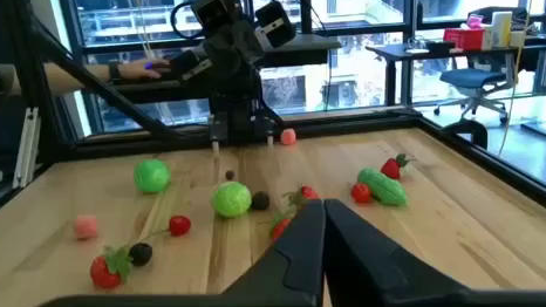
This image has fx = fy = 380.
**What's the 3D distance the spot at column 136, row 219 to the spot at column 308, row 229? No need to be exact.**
450 mm

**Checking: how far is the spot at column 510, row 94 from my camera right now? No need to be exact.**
2882 mm

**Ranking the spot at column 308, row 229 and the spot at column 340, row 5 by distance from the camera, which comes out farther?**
the spot at column 340, row 5

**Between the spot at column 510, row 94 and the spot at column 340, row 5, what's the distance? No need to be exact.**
1522 mm

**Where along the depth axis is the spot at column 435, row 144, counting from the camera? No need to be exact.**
657 mm

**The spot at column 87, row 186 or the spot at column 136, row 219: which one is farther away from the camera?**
the spot at column 87, row 186

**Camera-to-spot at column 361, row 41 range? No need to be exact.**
3172 mm

